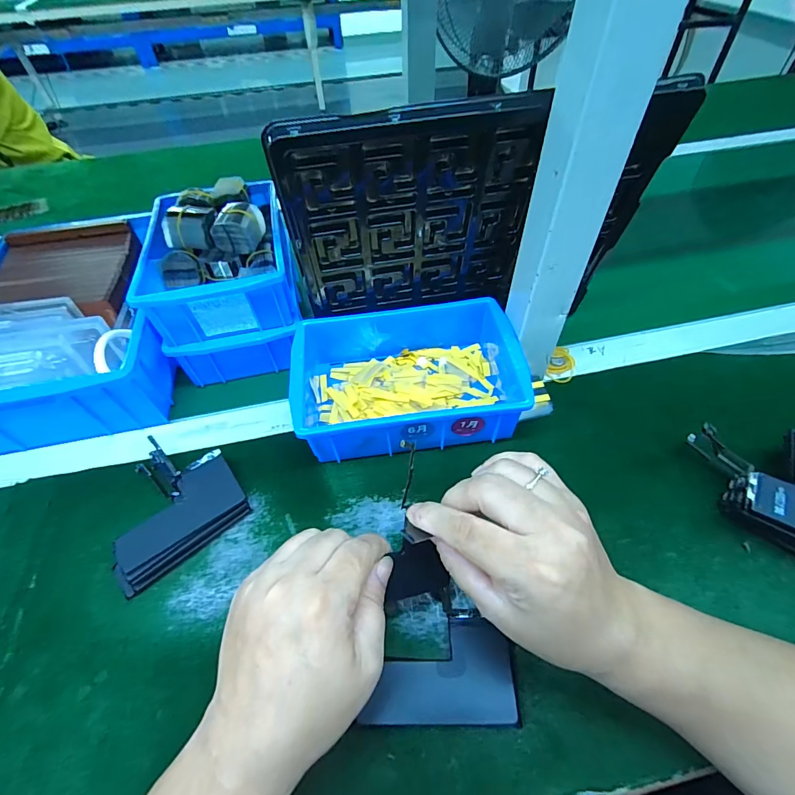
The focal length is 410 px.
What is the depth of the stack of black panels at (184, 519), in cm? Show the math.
Opposite edges: (114, 571), (238, 482)
Actual size ~ 12.5 cm
Apparent size = sqrt((238 - 114)**2 + (571 - 482)**2) = 153 px
Depth = focal length * actual size / apparent size = 410 * 12.5 / 153 = 33.5 cm
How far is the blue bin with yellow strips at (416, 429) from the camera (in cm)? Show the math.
Opposite edges: (288, 398), (529, 367)
Actual size ~ 23.3 cm
Apparent size = sqrt((529 - 288)**2 + (398 - 367)**2) = 243 px
Depth = focal length * actual size / apparent size = 410 * 23.3 / 243 = 39.3 cm
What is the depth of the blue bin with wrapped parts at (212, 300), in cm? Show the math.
Opposite edges: (127, 293), (298, 292)
Actual size ~ 17.4 cm
Apparent size = sqrt((298 - 127)**2 + (293 - 292)**2) = 171 px
Depth = focal length * actual size / apparent size = 410 * 17.4 / 171 = 41.7 cm
